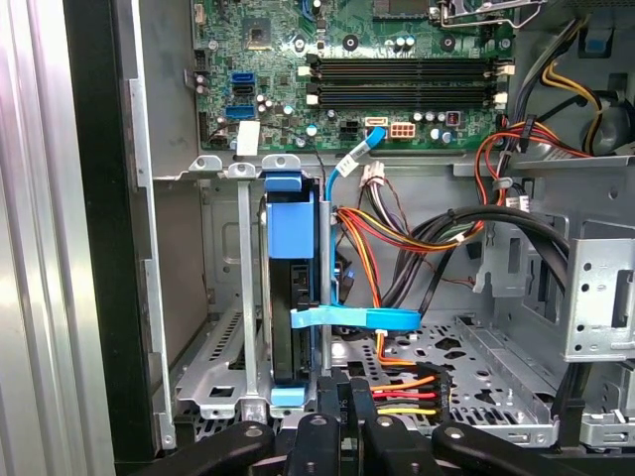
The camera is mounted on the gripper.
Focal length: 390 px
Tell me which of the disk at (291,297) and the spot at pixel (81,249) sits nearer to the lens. the disk at (291,297)
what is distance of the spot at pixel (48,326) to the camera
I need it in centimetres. 35.7 cm
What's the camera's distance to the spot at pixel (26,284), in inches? 13.8 in
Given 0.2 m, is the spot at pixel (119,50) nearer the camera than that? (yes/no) yes
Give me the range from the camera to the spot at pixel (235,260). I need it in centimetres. 34.4 cm
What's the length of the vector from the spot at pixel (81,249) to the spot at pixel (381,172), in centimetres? 26.9 cm
